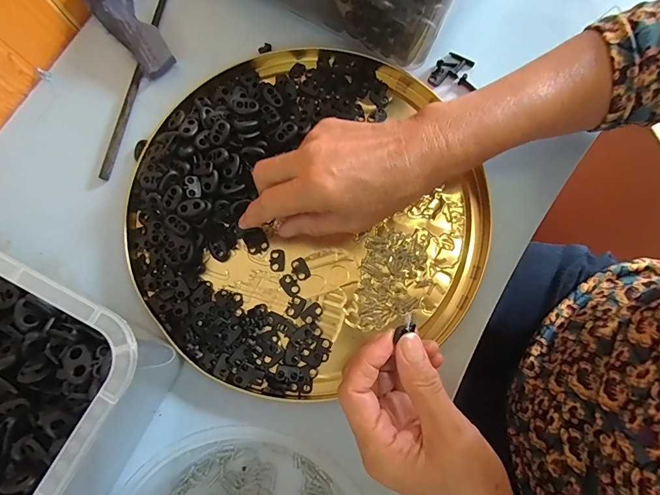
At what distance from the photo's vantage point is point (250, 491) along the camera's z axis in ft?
0.91

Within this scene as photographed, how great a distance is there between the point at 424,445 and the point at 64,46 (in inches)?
18.50

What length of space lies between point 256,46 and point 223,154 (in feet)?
0.43

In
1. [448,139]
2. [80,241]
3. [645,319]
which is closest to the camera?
[448,139]

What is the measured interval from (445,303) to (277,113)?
0.706 feet

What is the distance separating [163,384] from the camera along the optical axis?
0.972 ft

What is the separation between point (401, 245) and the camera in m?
0.32

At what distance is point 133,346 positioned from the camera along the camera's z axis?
16.9cm

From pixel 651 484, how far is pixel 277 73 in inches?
16.07

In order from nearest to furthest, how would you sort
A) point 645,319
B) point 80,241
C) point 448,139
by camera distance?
point 448,139 → point 645,319 → point 80,241

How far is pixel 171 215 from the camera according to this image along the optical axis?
30.6 centimetres

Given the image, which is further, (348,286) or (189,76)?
(189,76)

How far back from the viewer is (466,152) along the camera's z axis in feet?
0.81

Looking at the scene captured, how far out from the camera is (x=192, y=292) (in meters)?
0.31

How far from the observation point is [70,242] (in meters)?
0.33

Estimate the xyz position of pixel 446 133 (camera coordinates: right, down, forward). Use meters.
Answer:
(0.077, -0.075, 0.246)

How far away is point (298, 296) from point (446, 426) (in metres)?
0.15

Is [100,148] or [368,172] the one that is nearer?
[368,172]

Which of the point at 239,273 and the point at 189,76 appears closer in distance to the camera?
the point at 239,273

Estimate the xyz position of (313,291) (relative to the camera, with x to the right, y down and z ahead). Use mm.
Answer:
(-13, 37, 312)

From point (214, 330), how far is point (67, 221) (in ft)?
0.58

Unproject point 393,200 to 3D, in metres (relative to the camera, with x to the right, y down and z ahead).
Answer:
(0.044, -0.032, 0.255)

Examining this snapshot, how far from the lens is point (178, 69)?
35.9 centimetres
